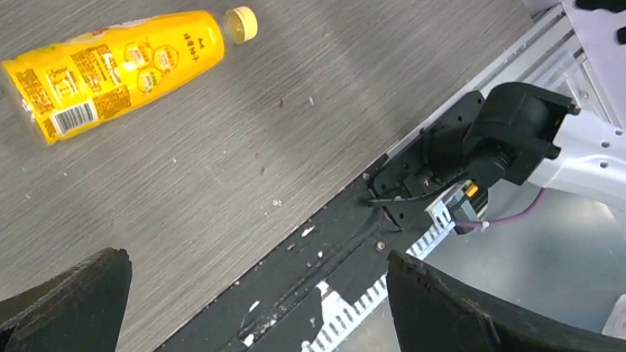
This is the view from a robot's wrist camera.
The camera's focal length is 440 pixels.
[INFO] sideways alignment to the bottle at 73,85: 13.7 cm to the left
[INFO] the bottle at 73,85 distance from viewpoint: 31.9 cm
